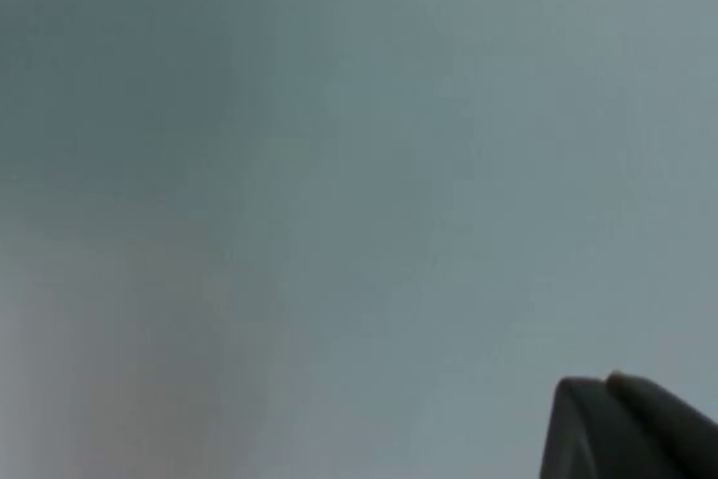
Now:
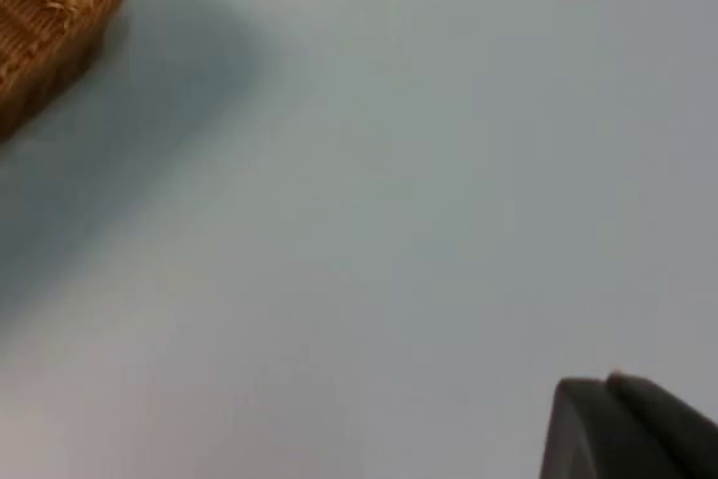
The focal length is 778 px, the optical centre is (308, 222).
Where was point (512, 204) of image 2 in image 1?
[478, 279]
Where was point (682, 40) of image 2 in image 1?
[701, 49]
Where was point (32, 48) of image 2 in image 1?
out of view
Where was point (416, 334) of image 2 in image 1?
[350, 463]
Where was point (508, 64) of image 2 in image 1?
[485, 75]
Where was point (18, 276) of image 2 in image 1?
out of view
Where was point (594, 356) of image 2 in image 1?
out of view
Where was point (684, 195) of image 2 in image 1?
[684, 271]
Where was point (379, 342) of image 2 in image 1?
[303, 474]
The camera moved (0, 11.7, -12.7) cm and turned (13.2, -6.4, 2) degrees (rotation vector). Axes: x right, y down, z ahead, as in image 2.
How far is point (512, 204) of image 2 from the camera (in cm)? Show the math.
Same point in image 1: (478, 279)
Lens distortion: small
Without the rotation = (478, 279) rotated by (-13.2, 6.4, -2) degrees = (587, 463)
Disparity in y = 463 - 204 = 259 px
Pixels from centre = 463 - 222 = 241 px
Depth = (focal length × move down - pixels from centre × move ahead) / disparity = (778 × 11.7 - 241 × (-12.7)) / 259 = (9102.6 - (-3060.7)) / 259 = 12163.3 / 259 = 47.0 cm
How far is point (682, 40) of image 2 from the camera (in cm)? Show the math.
Same point in image 1: (701, 49)
Lens distortion: small
Without the rotation = (701, 49) rotated by (-13.2, 6.4, -2) degrees = (801, 210)
Disparity in y = 210 - 40 = 170 px
Pixels from centre = 210 - 222 = -12 px
Depth = (focal length × move down - pixels from centre × move ahead) / disparity = (778 × 11.7 - (-12) × (-12.7)) / 170 = (9102.6 - 152.4) / 170 = 8950.2 / 170 = 52.6 cm
